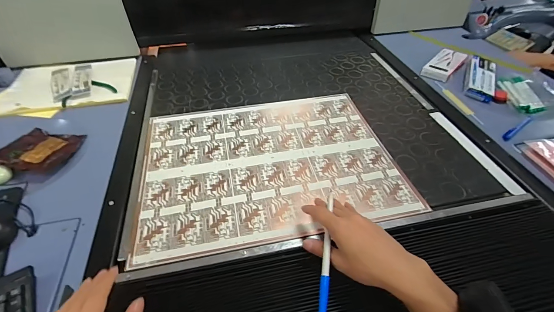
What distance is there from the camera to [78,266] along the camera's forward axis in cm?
42.3

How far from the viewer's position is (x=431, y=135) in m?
0.641

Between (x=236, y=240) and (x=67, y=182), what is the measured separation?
360 mm

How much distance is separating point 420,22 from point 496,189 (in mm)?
1063

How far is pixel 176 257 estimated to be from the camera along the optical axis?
430 mm

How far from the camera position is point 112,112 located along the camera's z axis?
2.333ft

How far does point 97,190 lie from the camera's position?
528 mm

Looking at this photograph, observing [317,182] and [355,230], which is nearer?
[355,230]

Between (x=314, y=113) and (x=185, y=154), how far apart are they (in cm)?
31.7

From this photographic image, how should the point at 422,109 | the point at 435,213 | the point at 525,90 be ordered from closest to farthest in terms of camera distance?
the point at 435,213 → the point at 422,109 → the point at 525,90

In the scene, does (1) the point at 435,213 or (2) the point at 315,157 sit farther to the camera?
(2) the point at 315,157

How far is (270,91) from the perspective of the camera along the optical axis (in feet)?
2.559

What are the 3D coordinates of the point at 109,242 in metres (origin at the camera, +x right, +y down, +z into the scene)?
(-0.266, 0.137, 0.453)

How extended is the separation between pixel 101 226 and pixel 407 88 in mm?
788

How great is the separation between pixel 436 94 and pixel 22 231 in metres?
0.939

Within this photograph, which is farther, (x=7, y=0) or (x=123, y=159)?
(x=7, y=0)

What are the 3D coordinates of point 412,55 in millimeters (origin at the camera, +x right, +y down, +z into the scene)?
(428, -319, 912)

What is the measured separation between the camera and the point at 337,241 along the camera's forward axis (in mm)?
374

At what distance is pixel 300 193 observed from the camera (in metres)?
0.522

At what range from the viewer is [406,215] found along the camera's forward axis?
0.486 m

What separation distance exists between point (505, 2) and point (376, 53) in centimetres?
109.6

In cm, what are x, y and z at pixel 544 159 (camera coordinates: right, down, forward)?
(51.8, 0.6, 56.1)

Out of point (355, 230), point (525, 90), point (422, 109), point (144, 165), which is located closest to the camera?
point (355, 230)
